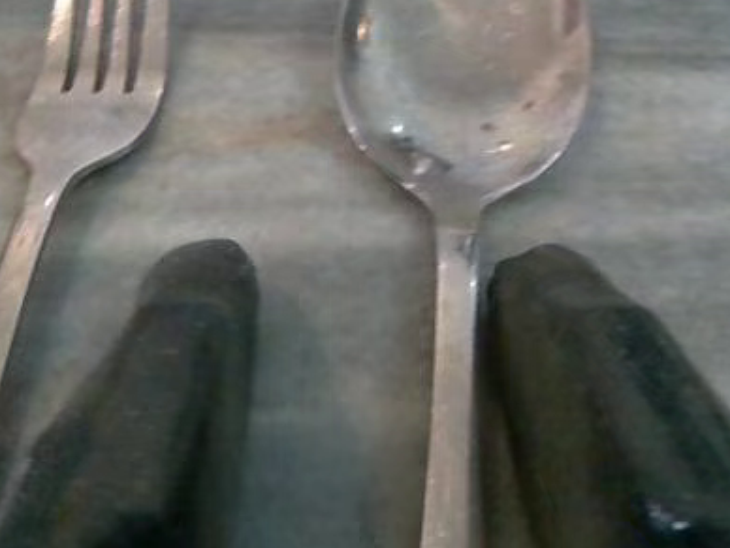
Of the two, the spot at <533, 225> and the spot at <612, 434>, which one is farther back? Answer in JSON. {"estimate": "spot at <533, 225>"}
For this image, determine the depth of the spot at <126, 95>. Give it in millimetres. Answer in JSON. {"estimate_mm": 128}
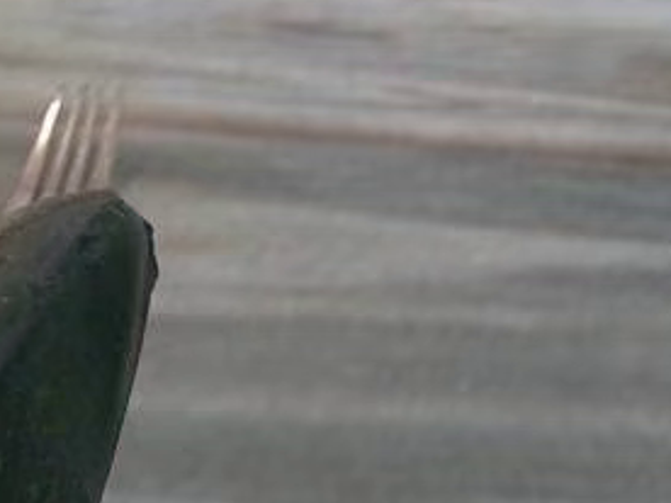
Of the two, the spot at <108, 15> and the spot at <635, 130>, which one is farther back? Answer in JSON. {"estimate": "spot at <108, 15>"}
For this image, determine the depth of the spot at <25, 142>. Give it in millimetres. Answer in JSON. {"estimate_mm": 278}
